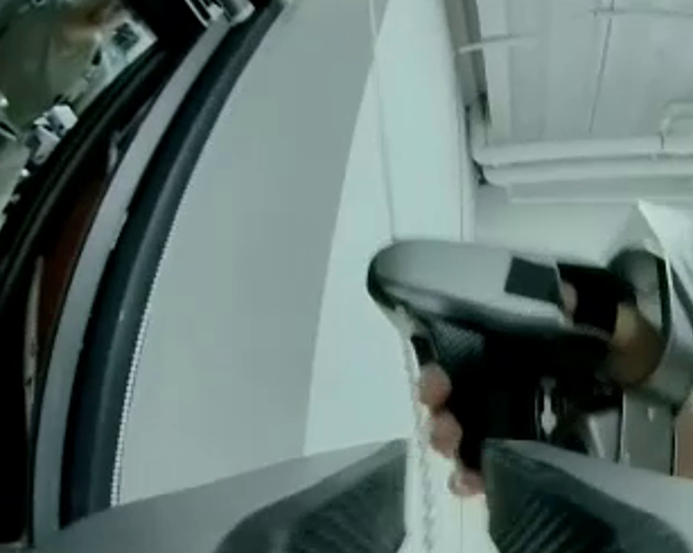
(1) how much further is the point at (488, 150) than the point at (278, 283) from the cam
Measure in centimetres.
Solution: approx. 127.1 cm
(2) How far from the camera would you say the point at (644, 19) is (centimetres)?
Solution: approx. 93.3 cm
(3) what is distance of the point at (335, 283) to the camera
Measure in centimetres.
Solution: approx. 31.5 cm
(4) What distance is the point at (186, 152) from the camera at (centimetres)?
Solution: approx. 45.3 cm
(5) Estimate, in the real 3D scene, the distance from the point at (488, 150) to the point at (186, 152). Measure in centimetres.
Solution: approx. 155.5 cm
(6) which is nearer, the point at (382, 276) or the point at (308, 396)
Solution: the point at (382, 276)
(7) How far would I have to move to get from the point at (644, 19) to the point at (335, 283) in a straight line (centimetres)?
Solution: approx. 187.6 cm
